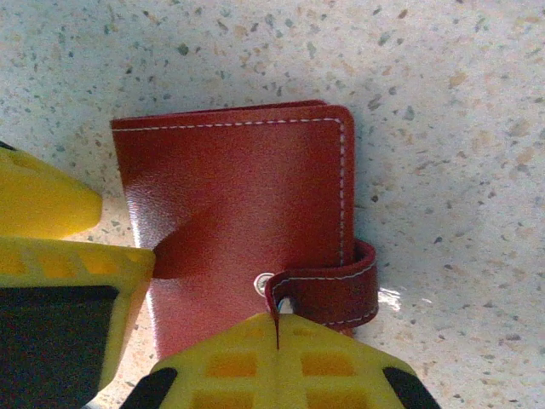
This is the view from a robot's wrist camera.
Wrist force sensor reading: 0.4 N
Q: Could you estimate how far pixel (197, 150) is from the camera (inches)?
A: 3.8 inches
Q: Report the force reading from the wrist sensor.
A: 0.4 N
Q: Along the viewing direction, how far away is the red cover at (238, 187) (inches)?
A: 3.8 inches
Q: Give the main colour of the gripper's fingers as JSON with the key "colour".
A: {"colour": "yellow"}
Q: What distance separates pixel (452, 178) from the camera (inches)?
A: 3.6 inches
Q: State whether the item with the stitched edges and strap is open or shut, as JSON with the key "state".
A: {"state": "shut"}
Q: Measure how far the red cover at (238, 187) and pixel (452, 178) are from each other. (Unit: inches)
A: 2.4 inches
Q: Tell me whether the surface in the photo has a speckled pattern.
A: Yes, the surface is speckled.
